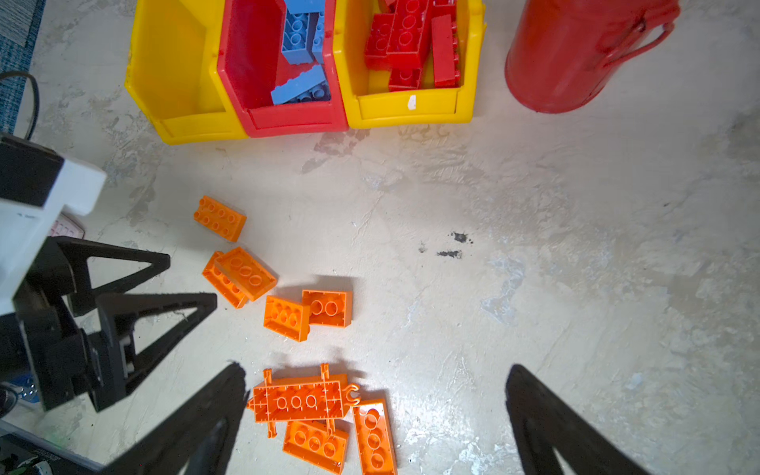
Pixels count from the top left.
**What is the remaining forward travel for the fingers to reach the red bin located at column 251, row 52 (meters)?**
0.282m ahead.

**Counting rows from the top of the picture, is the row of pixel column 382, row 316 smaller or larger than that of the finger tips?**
The row number is smaller for pixel column 382, row 316.

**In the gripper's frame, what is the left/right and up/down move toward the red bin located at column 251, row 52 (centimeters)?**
The gripper should go 13.1cm to the left and 12.1cm up.

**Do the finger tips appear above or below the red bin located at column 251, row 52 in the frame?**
In the frame, the finger tips are below the red bin located at column 251, row 52.

